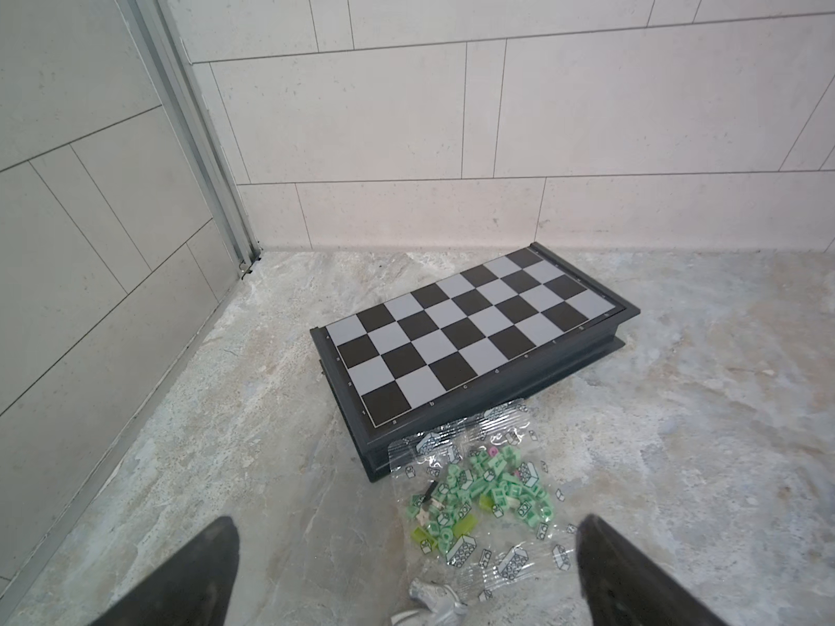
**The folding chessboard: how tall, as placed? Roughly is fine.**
4 cm

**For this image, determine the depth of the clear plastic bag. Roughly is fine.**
23 cm

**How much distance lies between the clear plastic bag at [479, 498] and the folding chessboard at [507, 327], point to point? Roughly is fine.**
12 cm

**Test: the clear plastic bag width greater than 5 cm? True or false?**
true

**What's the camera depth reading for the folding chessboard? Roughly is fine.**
29 cm

